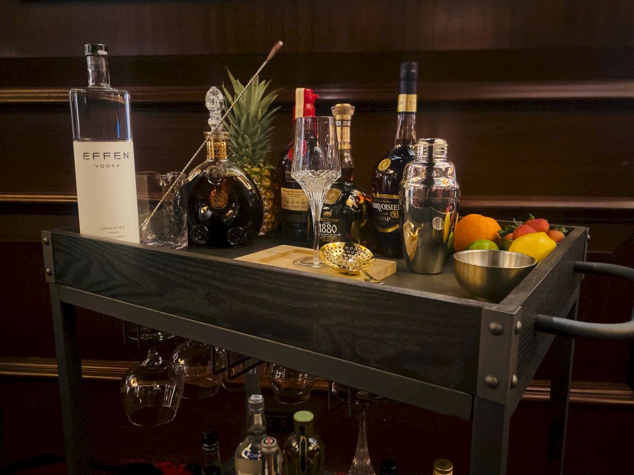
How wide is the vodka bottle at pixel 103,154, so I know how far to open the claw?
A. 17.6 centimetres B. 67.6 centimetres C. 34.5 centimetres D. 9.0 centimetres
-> D.
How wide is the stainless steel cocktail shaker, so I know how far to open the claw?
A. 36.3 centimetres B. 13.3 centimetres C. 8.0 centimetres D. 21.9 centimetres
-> C.
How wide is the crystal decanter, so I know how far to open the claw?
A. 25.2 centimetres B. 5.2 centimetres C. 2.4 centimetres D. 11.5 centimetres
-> D.
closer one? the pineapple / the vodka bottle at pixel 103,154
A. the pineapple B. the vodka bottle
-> B.
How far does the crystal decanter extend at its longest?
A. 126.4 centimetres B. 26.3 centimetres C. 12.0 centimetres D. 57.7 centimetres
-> B.
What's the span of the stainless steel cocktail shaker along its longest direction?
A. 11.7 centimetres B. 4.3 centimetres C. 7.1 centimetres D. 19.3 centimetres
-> D.
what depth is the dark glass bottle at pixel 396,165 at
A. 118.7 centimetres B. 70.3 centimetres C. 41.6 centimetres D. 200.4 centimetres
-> A.
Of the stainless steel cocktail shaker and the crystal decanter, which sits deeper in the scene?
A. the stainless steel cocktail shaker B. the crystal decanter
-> B.
